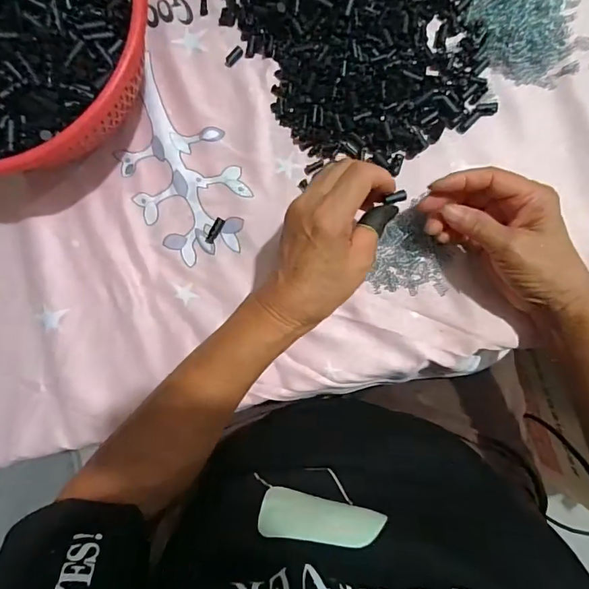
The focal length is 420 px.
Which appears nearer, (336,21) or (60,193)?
(336,21)

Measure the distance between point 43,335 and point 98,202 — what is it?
0.472 ft

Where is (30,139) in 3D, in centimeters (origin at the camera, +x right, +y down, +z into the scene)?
(-21.3, -12.6, 34.0)

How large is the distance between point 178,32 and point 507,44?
31.7 centimetres

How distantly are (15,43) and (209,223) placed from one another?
201 millimetres

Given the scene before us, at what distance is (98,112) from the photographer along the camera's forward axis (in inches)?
13.74

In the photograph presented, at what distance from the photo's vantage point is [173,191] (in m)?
0.42

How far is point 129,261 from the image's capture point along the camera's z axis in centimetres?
41.9

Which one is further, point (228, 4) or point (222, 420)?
point (228, 4)

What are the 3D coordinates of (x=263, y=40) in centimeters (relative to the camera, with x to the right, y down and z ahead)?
(-3.0, -25.1, 41.6)

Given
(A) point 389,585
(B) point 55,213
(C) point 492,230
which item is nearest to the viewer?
(A) point 389,585

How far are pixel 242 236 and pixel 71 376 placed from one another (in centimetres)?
21.6

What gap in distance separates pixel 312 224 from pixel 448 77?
8.75 inches

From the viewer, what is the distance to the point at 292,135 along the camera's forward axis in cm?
40.9

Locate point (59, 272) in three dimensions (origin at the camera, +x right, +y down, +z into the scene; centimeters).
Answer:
(-23.8, -2.2, 42.6)

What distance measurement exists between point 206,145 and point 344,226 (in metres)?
0.21

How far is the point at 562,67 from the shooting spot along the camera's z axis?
0.37 meters

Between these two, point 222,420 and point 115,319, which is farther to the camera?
point 115,319

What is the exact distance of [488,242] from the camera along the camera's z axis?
1.044 ft

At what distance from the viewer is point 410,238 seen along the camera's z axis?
1.244 feet

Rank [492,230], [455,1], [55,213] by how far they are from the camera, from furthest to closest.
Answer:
[55,213] → [455,1] → [492,230]

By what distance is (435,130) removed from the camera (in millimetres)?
385

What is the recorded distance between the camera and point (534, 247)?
30.6 cm
